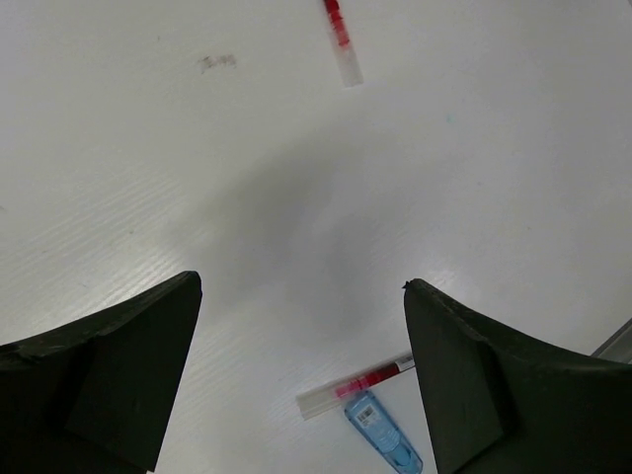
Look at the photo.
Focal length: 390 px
The blue marker seen at column 383, row 446 is located 8.4 inches from the end effector's fingertips.
Moving straight along its axis, the tool tip reaches the level of the red pen seen at column 340, row 38 after 8.8 inches.
Centering the tool tip on the red pen seen at column 340, row 38 calls for a sideways translation of 0.9 inches right.
